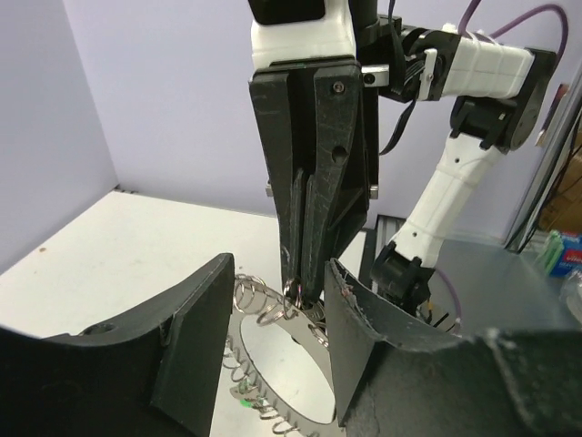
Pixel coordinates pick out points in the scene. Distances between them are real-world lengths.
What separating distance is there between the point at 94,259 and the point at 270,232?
386mm

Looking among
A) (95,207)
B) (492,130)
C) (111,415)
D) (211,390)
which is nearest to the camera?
(111,415)

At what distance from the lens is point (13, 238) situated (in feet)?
2.43

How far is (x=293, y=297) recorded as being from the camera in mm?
195

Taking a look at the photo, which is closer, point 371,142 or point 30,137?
point 371,142

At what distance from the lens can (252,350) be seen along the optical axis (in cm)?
58.1

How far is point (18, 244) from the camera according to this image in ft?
2.48

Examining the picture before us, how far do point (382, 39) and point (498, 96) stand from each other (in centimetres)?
24.8

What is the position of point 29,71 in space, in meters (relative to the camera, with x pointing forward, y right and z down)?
(0.725, -0.533, -0.309)

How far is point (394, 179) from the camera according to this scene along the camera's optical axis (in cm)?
81.9

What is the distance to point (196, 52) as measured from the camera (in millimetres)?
765

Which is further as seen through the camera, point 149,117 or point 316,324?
point 149,117

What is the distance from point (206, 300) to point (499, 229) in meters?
0.86

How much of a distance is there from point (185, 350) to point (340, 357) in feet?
0.14

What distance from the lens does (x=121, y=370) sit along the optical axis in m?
0.06

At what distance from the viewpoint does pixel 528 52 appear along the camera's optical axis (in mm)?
401

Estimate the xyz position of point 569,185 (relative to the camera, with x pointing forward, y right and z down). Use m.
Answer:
(0.775, 0.616, -0.082)
